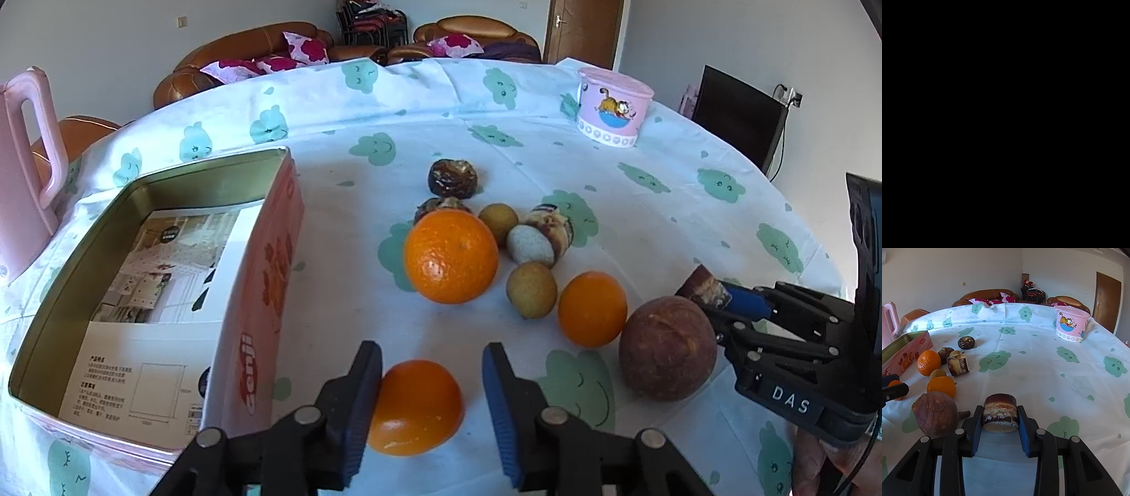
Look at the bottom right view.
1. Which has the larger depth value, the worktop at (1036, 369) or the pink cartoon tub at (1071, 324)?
The pink cartoon tub, I'd say.
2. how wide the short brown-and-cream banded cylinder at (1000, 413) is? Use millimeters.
31 mm
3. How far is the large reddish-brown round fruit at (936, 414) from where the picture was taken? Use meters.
Roughly 0.086 m from the viewpoint.
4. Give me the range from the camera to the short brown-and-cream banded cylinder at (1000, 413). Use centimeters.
Close to 9.6 cm.
